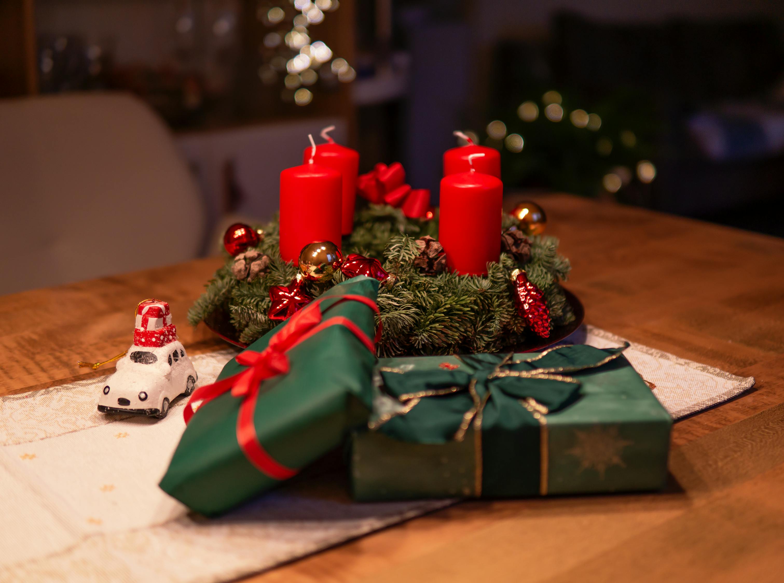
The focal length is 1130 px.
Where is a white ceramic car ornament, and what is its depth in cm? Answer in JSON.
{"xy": [150, 367], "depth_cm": 91.5}
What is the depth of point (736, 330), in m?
1.14
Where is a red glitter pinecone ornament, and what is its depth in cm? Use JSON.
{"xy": [531, 304], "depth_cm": 98.5}
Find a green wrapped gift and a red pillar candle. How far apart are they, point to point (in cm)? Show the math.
Green wrapped gift: pixel (510, 427), depth ~ 78.4 cm
Red pillar candle: pixel (309, 207), depth ~ 103.4 cm
Offset across the image ~ 23.4 cm
Depth offset = 103.4 - 78.4 = 25.0 cm
Distance = sqrt(offset across the image**2 + depth offset**2) = sqrt(23.4**2 + 25.0**2) = 34.2 cm
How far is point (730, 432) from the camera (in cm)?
91.6
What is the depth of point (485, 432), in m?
0.79
